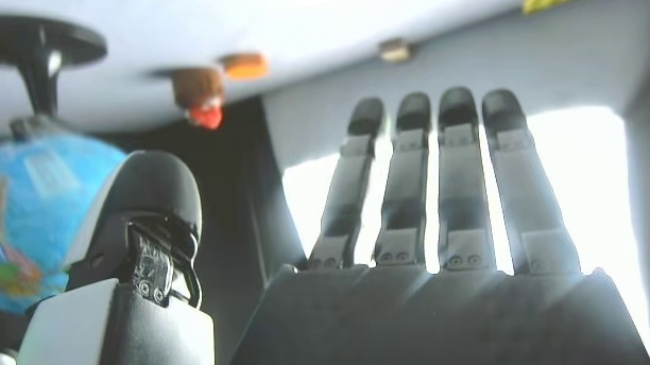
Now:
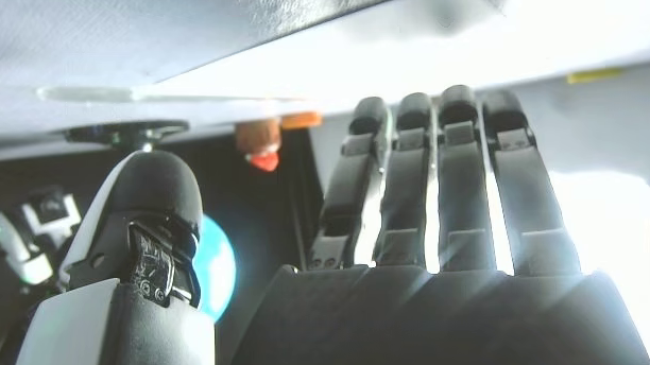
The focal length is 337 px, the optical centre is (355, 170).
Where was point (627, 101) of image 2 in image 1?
[583, 26]
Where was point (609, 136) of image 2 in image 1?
[569, 65]
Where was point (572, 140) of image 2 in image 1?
[535, 74]
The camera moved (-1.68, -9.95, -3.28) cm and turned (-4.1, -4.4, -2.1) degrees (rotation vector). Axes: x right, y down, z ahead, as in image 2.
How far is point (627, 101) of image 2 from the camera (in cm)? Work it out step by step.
Match in image 1: (583, 26)
Lens distortion: too large to triangulate
Depth by eye ≈ 36.6 cm
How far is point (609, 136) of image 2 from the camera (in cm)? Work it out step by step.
Match in image 1: (569, 65)
Lens distortion: too large to triangulate
Depth by eye ≈ 38.7 cm
